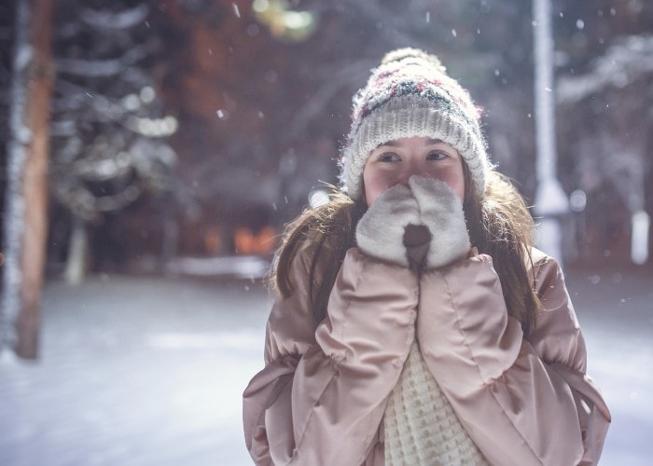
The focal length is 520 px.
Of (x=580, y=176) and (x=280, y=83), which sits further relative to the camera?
(x=580, y=176)

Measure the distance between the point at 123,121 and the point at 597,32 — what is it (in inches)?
484

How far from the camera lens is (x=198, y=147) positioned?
695 inches

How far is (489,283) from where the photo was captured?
57.0 inches

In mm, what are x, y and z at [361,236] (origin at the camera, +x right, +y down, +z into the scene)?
(101, 9, 1497)

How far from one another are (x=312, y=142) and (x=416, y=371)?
41.0 feet

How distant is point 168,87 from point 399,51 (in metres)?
13.9

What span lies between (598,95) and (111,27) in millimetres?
12004

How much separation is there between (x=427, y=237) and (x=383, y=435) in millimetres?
601

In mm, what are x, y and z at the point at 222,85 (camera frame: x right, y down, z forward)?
(-2858, -4063, 14234)

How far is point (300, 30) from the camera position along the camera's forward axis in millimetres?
10734

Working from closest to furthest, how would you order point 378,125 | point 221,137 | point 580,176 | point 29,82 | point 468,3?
point 378,125 < point 29,82 < point 468,3 < point 221,137 < point 580,176

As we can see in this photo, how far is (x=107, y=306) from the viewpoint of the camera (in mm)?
11859

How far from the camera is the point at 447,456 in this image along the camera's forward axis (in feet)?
4.82

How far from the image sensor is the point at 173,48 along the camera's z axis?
1370cm

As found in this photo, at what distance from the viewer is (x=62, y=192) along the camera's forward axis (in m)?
13.1

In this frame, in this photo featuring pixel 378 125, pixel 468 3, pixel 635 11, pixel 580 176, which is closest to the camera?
pixel 378 125

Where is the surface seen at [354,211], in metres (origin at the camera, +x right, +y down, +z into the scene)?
(0.11, -0.08, 1.93)

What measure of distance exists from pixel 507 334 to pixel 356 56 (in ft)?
35.1

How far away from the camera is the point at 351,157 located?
1.88m

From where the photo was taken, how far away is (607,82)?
10375 mm

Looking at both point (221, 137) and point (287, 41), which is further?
point (221, 137)

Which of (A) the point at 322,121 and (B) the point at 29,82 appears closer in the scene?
(B) the point at 29,82
